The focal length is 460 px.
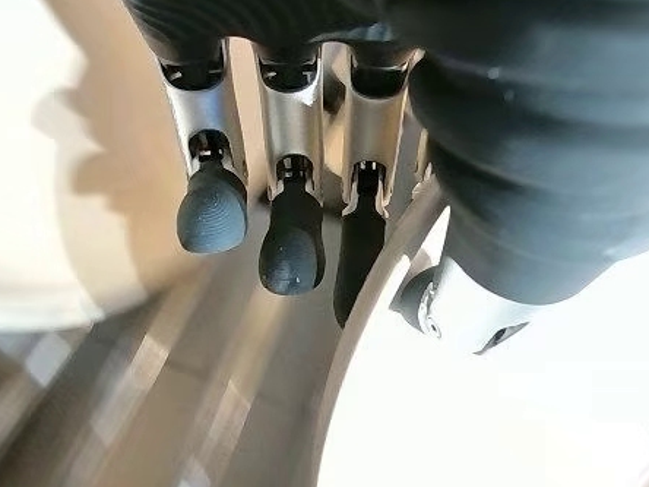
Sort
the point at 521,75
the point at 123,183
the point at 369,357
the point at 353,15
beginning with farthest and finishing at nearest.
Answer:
the point at 123,183, the point at 369,357, the point at 353,15, the point at 521,75

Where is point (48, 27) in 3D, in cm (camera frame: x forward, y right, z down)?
(22.7, -13.0, -10.2)

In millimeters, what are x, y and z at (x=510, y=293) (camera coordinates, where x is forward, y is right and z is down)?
(81, 33, 9)

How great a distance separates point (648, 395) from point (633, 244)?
0.570 feet

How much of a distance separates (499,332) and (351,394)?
0.041m

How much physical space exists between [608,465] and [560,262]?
18.9 cm

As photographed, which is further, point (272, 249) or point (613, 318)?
point (613, 318)

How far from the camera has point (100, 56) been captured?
0.244 meters

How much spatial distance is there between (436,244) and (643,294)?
0.134 metres

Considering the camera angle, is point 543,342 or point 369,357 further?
point 543,342

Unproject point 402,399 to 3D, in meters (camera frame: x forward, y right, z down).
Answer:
(0.141, 0.024, 0.049)

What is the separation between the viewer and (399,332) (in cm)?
12.9

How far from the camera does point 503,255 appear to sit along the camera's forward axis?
0.250 feet

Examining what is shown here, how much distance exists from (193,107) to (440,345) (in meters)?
0.098

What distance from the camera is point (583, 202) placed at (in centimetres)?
6.1

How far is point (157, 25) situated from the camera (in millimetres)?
90

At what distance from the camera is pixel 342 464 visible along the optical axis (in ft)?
0.405

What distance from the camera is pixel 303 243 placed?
131mm

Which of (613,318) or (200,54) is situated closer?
(200,54)

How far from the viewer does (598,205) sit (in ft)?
0.201

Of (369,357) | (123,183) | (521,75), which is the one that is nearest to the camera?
(521,75)

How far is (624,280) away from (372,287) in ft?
0.424

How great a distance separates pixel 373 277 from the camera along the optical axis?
0.110m
